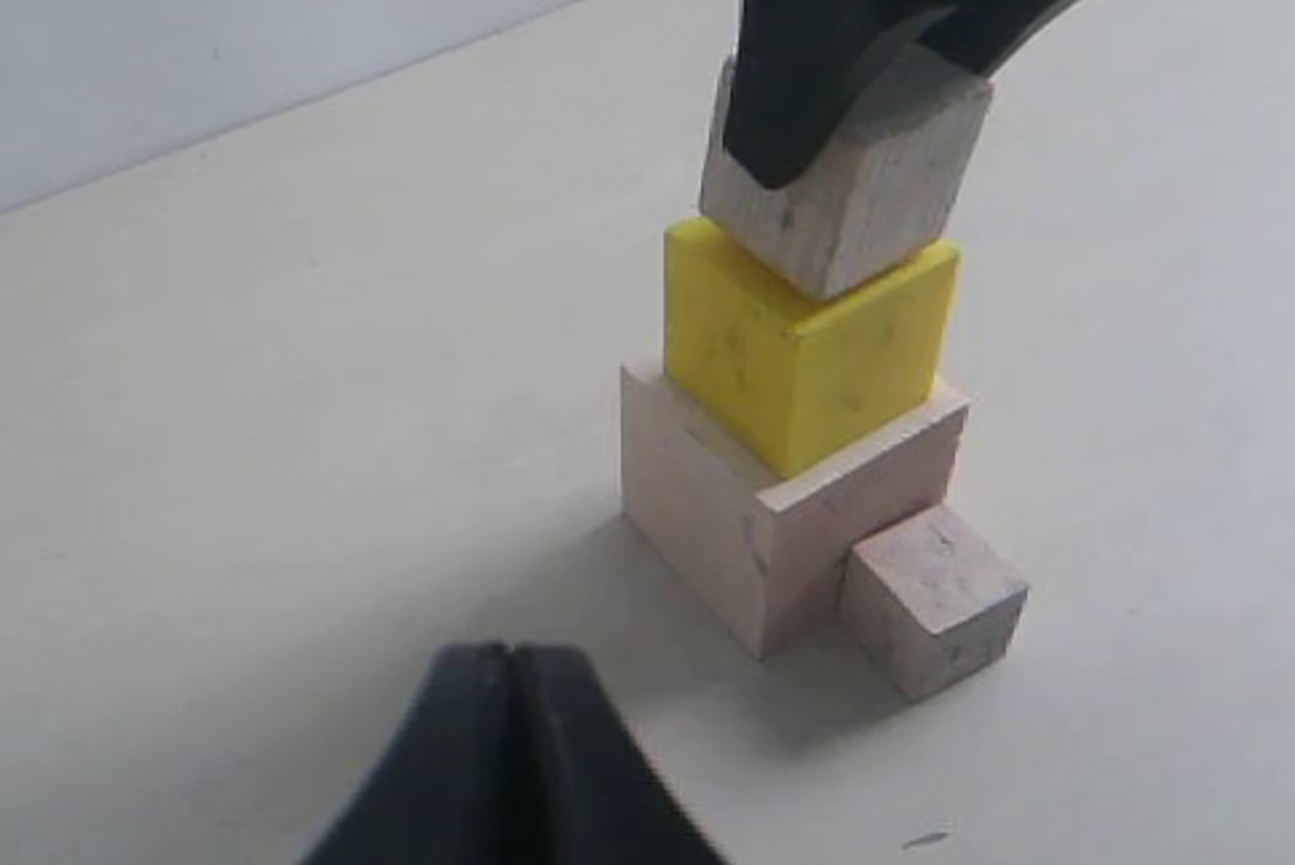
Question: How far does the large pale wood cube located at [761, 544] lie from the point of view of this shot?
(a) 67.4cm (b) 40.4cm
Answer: b

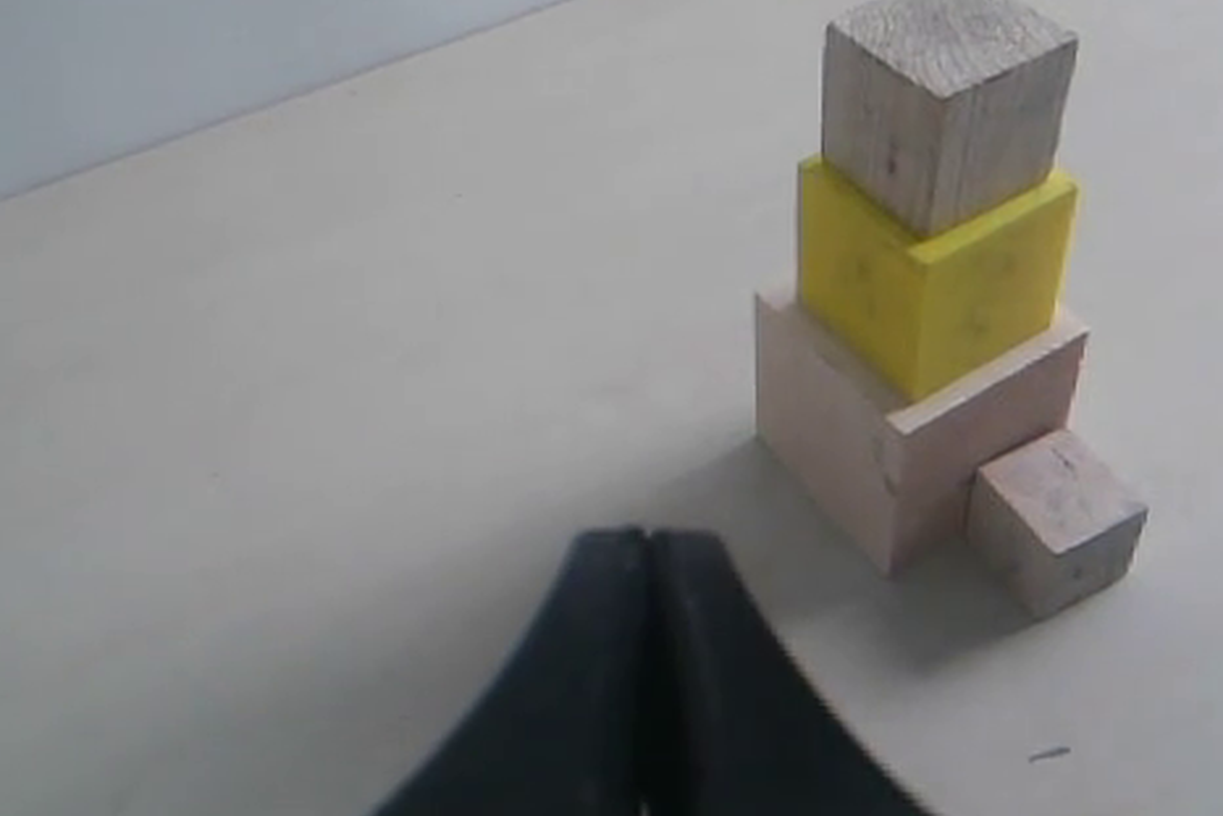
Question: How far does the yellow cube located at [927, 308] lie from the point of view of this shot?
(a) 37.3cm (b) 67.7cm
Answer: a

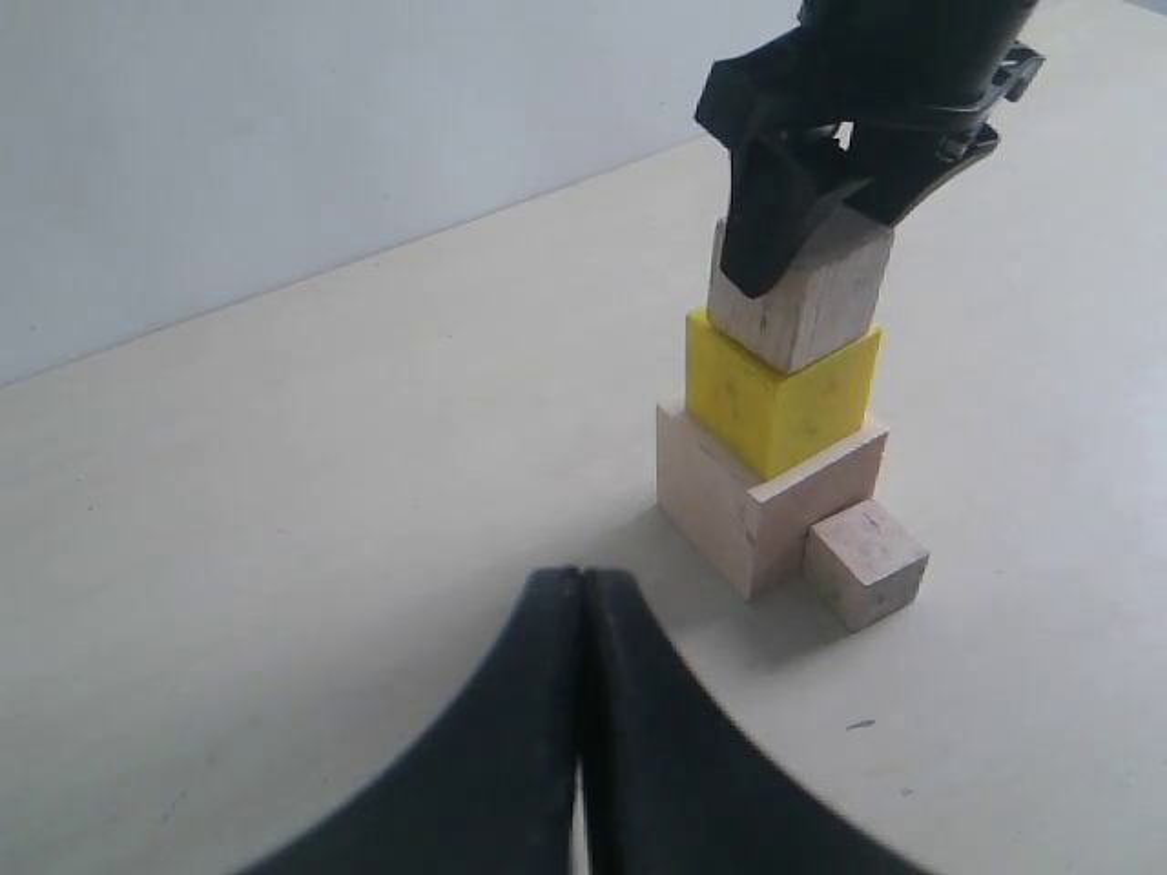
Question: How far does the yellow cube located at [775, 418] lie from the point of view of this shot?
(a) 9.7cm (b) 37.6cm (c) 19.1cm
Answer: b

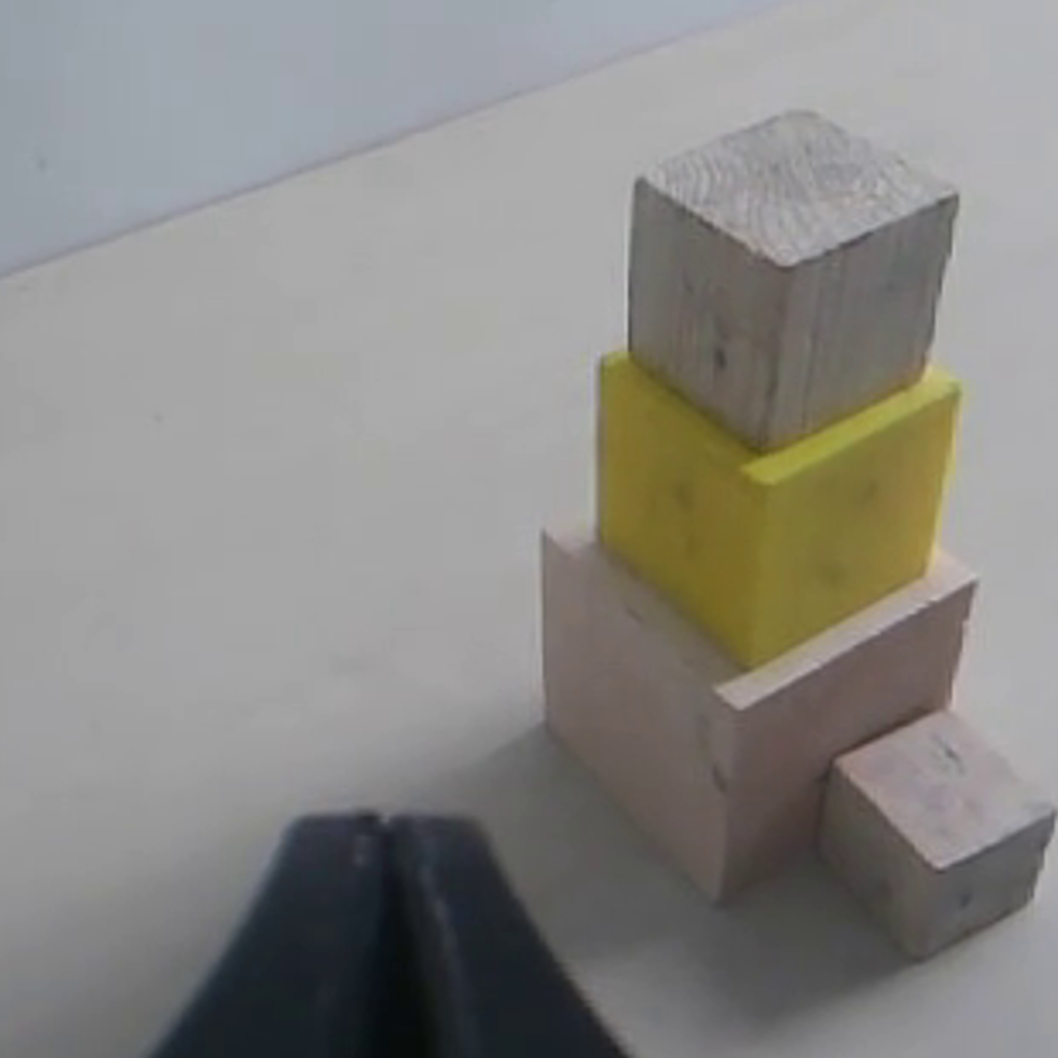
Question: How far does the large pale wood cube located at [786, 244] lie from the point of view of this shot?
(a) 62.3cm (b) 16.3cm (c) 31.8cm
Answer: c

